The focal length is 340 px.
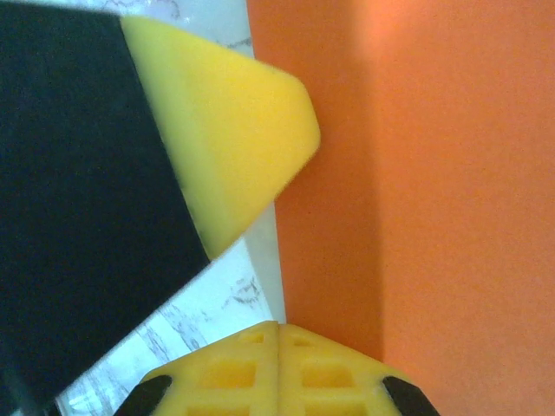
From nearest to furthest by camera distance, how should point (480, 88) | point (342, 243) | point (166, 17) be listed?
1. point (480, 88)
2. point (342, 243)
3. point (166, 17)

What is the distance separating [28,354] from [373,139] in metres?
0.062

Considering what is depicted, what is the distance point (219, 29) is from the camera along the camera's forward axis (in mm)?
95

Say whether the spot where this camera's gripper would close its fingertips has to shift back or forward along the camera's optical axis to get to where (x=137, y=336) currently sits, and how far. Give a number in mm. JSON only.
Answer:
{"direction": "forward", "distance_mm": 80}

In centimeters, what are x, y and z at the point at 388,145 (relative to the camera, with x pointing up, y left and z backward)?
(1.2, -2.1, -6.4)

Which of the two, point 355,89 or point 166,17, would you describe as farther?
point 166,17

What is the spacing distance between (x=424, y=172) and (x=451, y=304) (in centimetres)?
2.5

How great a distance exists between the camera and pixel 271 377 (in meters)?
0.063

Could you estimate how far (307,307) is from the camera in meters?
0.086

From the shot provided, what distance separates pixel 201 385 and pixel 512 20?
0.255 ft

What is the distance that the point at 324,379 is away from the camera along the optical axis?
7.1 cm

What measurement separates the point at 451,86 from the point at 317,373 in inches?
2.36

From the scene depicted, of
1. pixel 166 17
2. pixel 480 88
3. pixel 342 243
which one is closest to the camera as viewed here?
pixel 480 88

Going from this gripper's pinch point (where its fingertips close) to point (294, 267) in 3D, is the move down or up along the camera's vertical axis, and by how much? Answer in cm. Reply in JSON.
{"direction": "up", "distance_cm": 2.2}

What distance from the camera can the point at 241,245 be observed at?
0.103 meters

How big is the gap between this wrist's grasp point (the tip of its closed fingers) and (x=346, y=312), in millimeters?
25

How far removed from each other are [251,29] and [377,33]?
37 mm

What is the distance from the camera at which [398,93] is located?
6.1cm

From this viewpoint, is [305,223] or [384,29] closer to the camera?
[384,29]

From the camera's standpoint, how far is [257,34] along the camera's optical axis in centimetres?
8.3

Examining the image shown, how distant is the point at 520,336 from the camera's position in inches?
2.22

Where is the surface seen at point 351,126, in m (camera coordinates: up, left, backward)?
(0.017, -0.015, -0.068)

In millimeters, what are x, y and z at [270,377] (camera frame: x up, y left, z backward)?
(-31, 1, -63)

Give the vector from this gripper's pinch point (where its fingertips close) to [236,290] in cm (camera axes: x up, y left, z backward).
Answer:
(1.1, 1.4, -1.5)

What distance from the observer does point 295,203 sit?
8.2cm

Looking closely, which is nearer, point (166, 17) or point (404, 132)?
point (404, 132)

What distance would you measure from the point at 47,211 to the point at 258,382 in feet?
0.149
